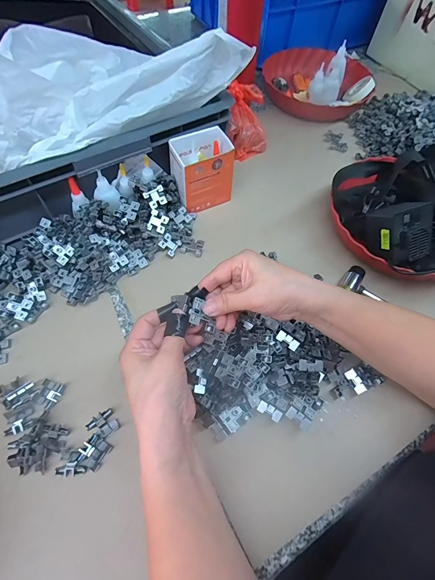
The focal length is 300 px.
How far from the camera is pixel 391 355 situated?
31.7cm

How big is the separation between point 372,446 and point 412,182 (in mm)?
402

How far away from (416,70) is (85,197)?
2.872 feet

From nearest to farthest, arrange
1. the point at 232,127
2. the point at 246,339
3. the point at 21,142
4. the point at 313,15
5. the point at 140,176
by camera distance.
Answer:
1. the point at 246,339
2. the point at 21,142
3. the point at 140,176
4. the point at 232,127
5. the point at 313,15

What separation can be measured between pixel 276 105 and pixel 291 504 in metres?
0.737

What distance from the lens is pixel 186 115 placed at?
44.6 centimetres

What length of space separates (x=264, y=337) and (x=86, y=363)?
0.730 feet

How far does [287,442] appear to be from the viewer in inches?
13.32

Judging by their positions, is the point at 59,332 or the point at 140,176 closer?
the point at 59,332

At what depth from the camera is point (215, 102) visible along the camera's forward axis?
456mm

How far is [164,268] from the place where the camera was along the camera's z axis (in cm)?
44.5

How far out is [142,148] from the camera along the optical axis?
1.402 ft

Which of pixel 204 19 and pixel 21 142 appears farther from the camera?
pixel 204 19

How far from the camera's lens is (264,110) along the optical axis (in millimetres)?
674

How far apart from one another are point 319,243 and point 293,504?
36.0 centimetres

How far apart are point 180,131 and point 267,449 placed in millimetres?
442

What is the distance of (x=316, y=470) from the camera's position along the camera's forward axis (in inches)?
12.92

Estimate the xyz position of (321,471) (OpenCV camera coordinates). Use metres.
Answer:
(0.113, 0.197, 0.329)

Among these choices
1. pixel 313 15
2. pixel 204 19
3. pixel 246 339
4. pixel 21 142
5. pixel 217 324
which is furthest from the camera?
pixel 204 19

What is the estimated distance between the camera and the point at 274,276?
0.955 ft

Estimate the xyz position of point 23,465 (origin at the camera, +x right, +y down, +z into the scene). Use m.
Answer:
(-0.199, 0.180, 0.309)

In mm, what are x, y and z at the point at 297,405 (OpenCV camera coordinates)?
(93, 134, 349)

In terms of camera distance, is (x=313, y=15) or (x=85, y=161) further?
(x=313, y=15)
